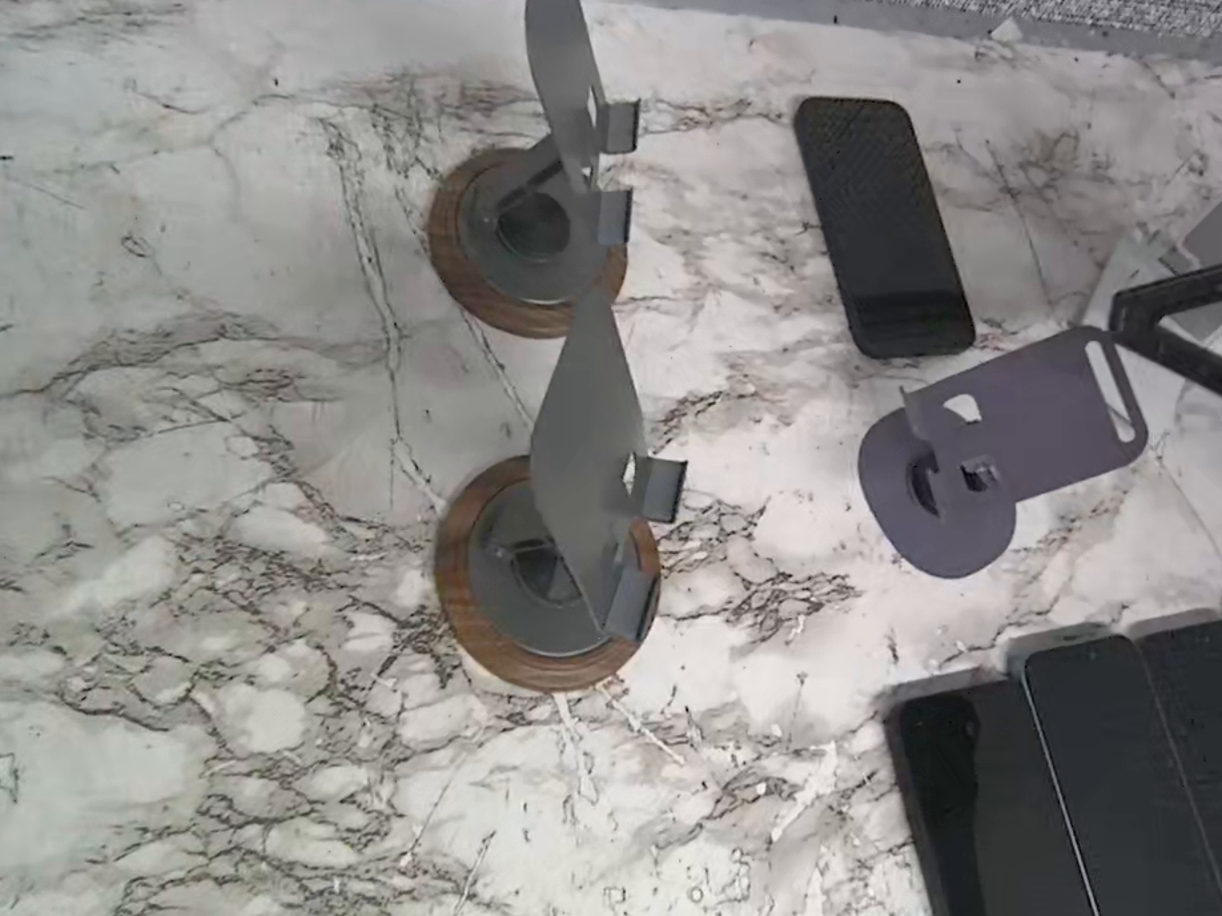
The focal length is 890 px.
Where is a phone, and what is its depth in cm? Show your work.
Pixel: (897, 282)
Opposite edges: (841, 97), (920, 355)
Size in pixels = sqrt((920 - 841)**2 + (355 - 97)**2) = 270 px
Actual size ~ 14.8 cm
Distance from the camera = focal length * actual size / size in pixels = 890 * 14.8 / 270 = 48.8 cm
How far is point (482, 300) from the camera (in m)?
0.397
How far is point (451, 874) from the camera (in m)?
0.323
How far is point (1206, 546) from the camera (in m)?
0.474
